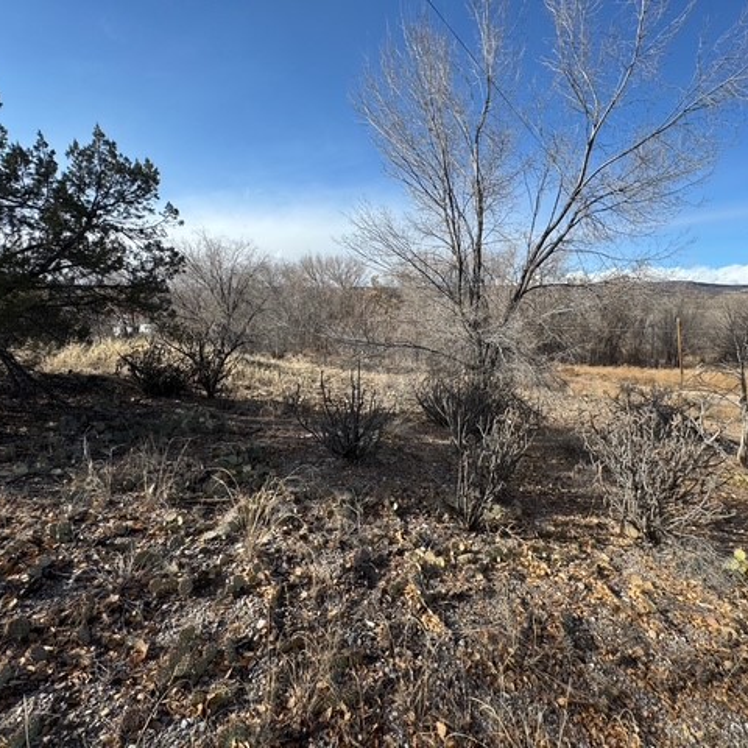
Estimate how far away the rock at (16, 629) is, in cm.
188.2
